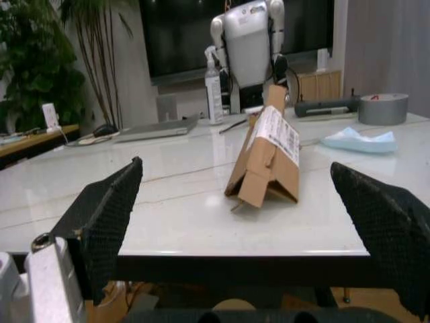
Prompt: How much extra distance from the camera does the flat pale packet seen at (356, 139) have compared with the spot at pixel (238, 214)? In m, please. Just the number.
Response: 0.11

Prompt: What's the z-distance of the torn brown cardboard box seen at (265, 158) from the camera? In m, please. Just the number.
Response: 0.33

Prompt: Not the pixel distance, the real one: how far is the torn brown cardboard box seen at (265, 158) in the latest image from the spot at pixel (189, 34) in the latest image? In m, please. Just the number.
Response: 2.30

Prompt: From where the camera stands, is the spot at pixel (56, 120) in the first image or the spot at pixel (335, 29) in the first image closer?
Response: spot at pixel (56, 120) in the first image

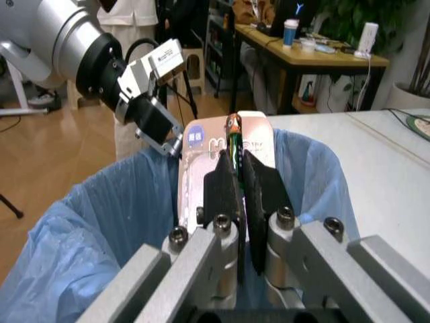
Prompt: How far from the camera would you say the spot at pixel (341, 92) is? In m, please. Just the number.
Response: 2.49

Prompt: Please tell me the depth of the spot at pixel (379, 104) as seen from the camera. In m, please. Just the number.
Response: 2.51

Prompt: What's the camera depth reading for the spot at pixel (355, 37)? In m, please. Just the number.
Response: 2.18

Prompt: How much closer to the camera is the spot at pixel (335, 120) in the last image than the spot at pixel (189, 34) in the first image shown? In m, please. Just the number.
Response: 1.70

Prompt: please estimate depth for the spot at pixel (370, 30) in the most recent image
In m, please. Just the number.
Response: 1.39

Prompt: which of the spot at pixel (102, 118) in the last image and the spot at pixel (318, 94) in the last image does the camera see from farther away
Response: spot at pixel (318, 94) in the last image

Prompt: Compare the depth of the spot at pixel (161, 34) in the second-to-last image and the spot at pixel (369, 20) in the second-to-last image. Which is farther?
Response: spot at pixel (161, 34) in the second-to-last image

